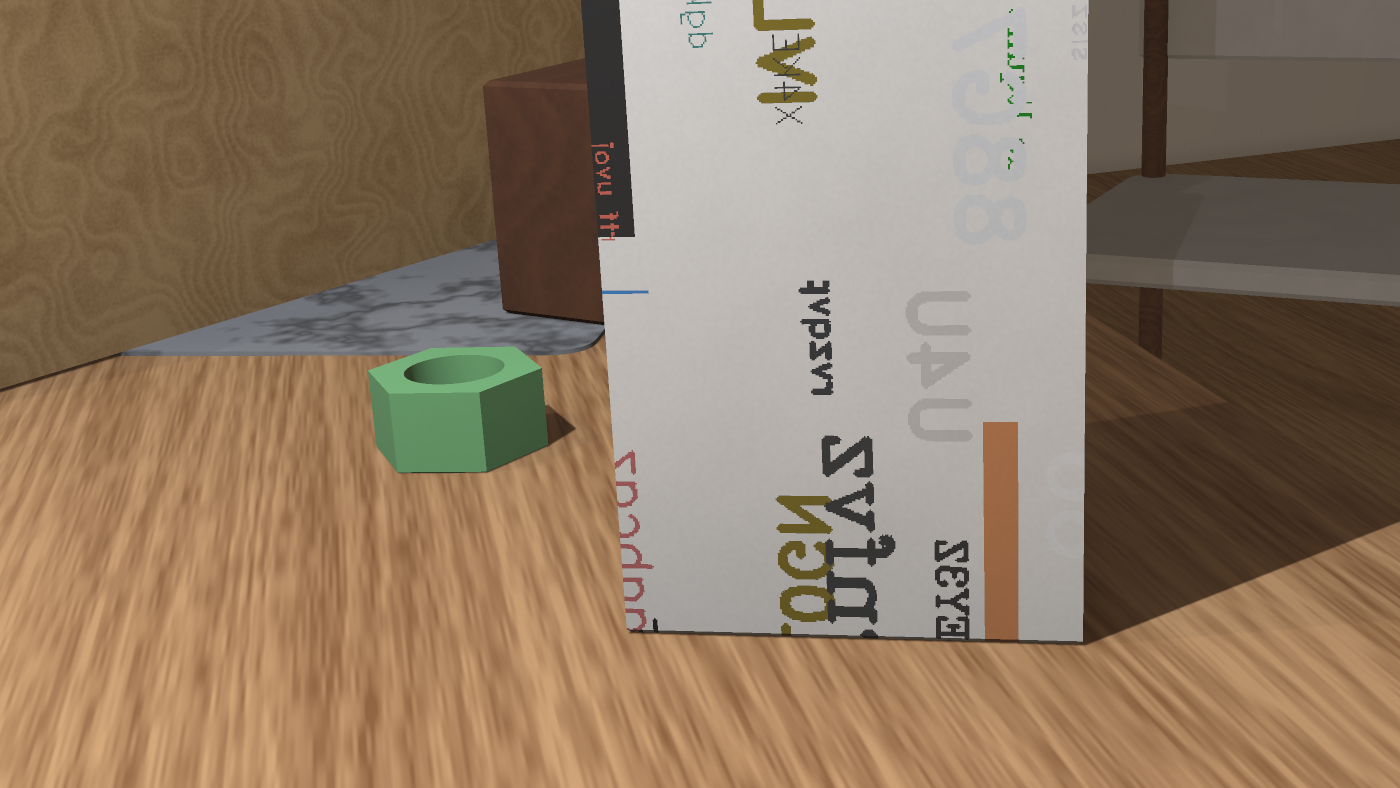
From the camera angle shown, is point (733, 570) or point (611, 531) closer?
point (733, 570)

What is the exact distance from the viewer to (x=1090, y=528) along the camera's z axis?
1.074ft

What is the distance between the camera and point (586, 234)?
463mm

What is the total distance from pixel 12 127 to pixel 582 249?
0.453ft

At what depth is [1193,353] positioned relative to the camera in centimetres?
306.5

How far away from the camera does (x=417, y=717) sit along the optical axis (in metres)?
0.272

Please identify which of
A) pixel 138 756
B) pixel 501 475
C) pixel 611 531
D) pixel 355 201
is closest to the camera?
pixel 138 756

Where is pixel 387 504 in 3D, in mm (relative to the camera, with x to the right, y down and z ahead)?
(-60, 21, 358)

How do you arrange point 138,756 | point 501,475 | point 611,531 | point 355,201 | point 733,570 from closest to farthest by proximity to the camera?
point 138,756, point 733,570, point 611,531, point 501,475, point 355,201

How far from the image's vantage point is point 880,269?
270mm

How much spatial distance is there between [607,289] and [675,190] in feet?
0.061

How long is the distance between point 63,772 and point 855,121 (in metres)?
0.145

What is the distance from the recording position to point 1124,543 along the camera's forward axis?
1.050 feet

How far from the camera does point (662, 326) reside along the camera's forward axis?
27.9 cm

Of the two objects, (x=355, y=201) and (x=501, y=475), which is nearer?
(x=501, y=475)

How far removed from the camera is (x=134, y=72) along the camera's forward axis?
1.516ft

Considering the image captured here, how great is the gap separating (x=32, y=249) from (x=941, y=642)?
0.869 ft

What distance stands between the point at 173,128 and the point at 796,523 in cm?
25.6

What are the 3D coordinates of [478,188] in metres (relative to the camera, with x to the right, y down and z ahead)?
(-0.067, -0.062, 0.564)

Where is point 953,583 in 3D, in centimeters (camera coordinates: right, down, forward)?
(3.9, 2.9, 28.3)

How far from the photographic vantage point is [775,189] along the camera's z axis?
0.269 meters

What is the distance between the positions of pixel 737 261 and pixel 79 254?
0.243m
